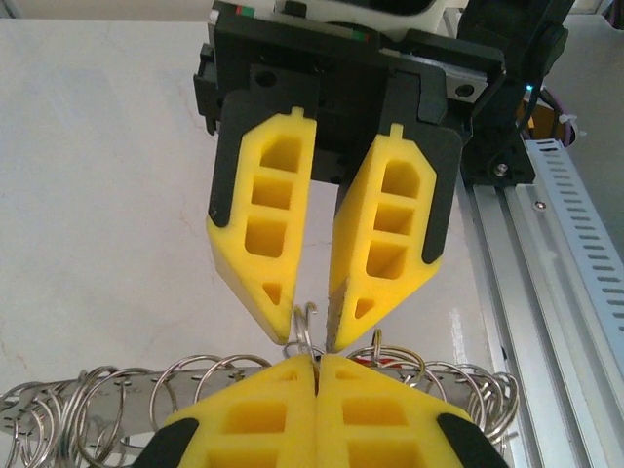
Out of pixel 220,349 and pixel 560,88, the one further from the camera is pixel 560,88.
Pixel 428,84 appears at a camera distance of 11.4 cm.
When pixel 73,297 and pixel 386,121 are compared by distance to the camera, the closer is pixel 386,121.
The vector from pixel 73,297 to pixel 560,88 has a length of 59.1 cm.
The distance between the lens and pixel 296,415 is 6.5 cm.
